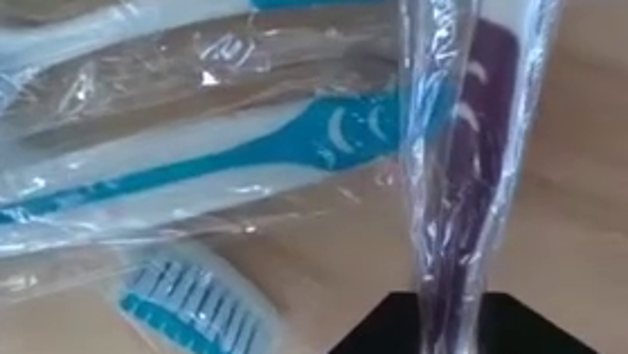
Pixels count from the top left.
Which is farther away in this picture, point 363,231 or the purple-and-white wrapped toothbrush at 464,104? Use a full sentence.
Between the purple-and-white wrapped toothbrush at 464,104 and point 363,231, the one that lies farther from the camera is point 363,231.
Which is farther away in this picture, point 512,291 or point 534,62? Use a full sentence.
Between point 534,62 and point 512,291, the one that lies farther from the camera is point 512,291.
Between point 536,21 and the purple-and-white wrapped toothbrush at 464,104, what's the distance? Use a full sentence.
The 3D distance between point 536,21 and the purple-and-white wrapped toothbrush at 464,104 comes to 1.5cm.
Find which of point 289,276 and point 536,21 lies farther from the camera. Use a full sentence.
For point 289,276 versus point 536,21, the deeper object is point 289,276.
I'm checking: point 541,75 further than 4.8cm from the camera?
Yes
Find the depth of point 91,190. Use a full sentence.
From the lens, point 91,190 is about 11.0cm away.
